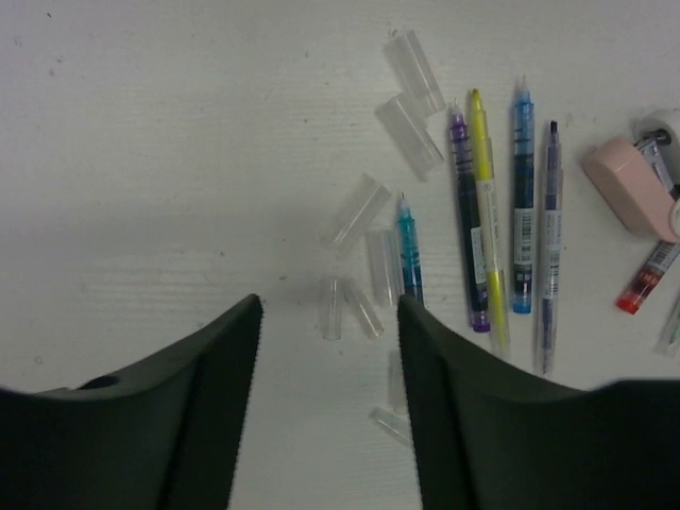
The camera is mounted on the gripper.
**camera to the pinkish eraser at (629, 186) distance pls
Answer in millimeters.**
approx. 200 mm

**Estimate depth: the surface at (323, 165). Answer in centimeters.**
approx. 21.0 cm

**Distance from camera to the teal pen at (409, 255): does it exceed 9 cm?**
yes

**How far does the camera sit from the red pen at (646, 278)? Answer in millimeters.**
approx. 228 mm

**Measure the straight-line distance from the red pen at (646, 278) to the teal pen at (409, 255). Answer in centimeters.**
approx. 13.5 cm

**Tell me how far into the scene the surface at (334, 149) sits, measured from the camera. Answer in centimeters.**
approx. 20.9 cm

